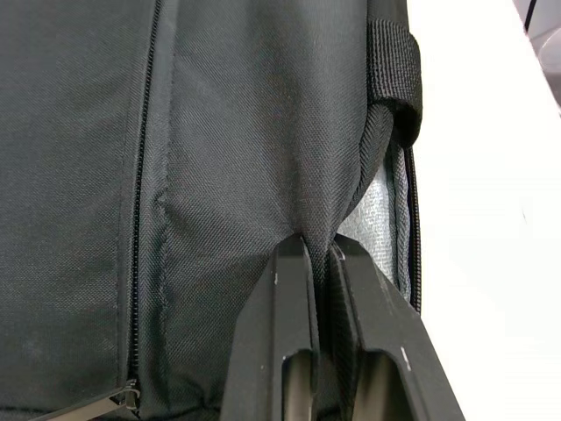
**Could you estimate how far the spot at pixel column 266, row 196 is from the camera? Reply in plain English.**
The camera is 10.3 centimeters from the spot at pixel column 266, row 196.

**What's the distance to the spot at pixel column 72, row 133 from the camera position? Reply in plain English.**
12.5 centimeters.

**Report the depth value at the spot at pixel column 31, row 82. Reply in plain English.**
14.1 centimeters, roughly.

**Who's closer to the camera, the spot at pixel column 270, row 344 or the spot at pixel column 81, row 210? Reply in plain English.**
It's the spot at pixel column 270, row 344.

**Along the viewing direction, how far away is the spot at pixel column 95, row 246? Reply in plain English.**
About 10.7 centimeters from the camera.

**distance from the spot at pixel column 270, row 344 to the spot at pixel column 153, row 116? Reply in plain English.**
It's about 8.4 centimeters.

